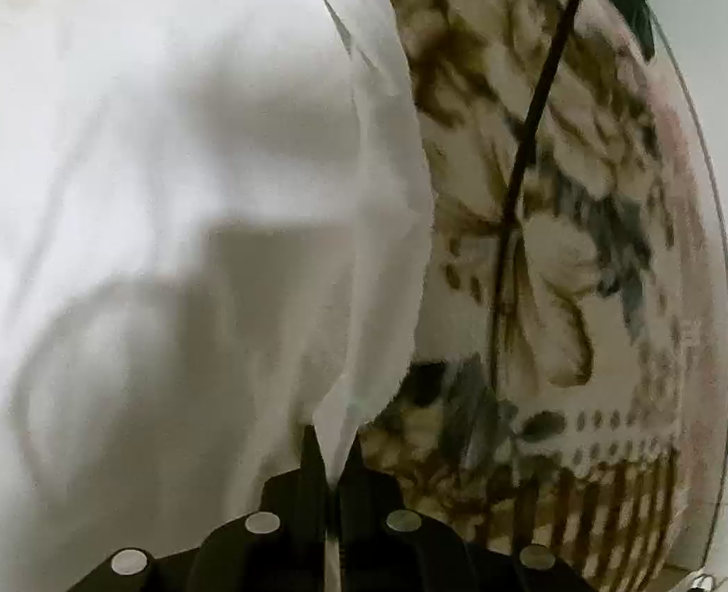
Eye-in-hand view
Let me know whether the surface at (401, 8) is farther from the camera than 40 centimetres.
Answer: No.
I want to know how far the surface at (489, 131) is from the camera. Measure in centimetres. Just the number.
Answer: 20.2
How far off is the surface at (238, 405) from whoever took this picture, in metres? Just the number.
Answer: 0.145
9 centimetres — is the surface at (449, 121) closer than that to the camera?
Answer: No.
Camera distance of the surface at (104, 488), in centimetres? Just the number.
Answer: 12.0
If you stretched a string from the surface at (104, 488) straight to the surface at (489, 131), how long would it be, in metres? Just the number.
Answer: 0.234
